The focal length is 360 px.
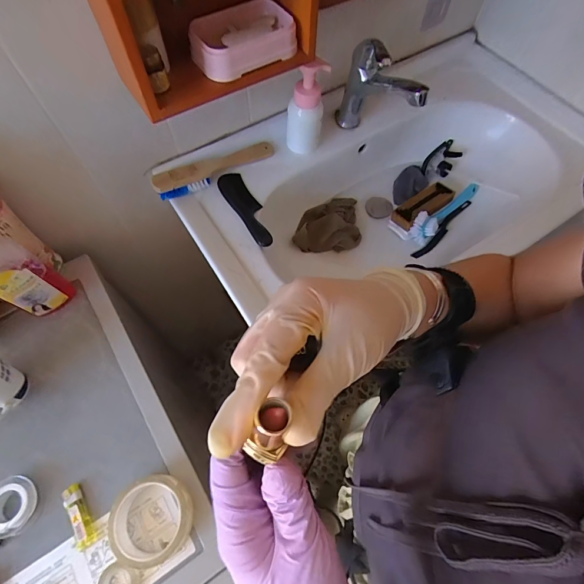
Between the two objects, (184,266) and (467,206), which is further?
(184,266)

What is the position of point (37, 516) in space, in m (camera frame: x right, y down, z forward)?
(-0.328, 0.290, 0.462)

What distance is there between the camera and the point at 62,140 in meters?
0.513

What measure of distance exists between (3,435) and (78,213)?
0.363 m

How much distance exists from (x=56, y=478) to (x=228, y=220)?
1.487ft

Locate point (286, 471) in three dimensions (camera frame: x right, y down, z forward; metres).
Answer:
(-0.003, 0.086, 0.171)

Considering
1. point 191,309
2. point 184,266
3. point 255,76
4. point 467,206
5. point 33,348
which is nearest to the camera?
point 255,76

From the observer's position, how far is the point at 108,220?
66.7 centimetres

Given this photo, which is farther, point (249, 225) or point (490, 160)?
point (490, 160)

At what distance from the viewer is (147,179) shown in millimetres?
648

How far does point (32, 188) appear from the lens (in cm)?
54.9

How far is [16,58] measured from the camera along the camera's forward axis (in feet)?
1.365

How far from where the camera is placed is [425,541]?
9.72 inches

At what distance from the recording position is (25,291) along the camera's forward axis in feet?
1.677

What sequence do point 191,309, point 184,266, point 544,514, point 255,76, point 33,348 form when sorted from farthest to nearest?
point 191,309
point 184,266
point 33,348
point 255,76
point 544,514

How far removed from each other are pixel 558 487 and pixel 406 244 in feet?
1.995

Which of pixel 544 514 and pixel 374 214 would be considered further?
pixel 374 214

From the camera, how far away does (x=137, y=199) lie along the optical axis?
0.664 meters

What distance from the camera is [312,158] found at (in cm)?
73.3

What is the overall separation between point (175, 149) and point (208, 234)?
16.9 cm

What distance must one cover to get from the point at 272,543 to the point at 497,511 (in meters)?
0.118

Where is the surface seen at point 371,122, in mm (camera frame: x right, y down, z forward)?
(170, -363, 765)

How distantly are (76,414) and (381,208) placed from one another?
0.704m
